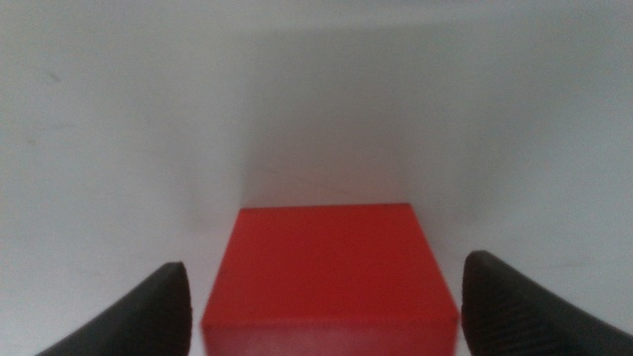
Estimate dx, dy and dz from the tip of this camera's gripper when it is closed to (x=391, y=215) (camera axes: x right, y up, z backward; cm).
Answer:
(1.9, 2.0, -2.0)

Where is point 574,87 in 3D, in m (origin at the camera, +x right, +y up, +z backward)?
(0.081, 0.028, -0.141)

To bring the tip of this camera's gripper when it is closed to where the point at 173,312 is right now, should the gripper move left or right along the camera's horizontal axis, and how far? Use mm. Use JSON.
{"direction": "left", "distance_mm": 37}

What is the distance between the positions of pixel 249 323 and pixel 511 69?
10.6cm

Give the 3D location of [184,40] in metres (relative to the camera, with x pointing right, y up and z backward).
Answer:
(-0.035, 0.037, -0.120)

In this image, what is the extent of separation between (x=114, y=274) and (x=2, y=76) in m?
0.064

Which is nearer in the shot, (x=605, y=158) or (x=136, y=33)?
(x=136, y=33)

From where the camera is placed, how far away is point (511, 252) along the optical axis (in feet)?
0.509

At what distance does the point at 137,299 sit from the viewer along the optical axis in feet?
0.314

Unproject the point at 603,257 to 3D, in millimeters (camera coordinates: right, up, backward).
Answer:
(102, -28, -159)

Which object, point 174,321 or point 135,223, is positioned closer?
point 174,321

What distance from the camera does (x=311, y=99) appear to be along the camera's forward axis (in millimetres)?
127

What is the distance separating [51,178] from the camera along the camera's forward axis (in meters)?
0.130

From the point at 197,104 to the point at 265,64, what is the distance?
22 millimetres

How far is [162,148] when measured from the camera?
129 millimetres

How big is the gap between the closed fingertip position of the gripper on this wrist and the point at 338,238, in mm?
16

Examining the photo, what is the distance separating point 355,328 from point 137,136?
0.080 metres

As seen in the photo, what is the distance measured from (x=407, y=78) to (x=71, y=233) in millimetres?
110

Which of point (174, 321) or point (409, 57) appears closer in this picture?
point (174, 321)

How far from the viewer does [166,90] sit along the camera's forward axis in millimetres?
124

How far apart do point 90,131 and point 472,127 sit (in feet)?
0.370

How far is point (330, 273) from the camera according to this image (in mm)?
114

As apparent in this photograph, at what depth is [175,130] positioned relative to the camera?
0.128 m

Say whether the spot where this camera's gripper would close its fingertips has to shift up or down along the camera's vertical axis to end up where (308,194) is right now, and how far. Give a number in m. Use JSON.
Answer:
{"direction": "up", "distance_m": 0.026}

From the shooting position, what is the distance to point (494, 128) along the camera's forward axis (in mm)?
141
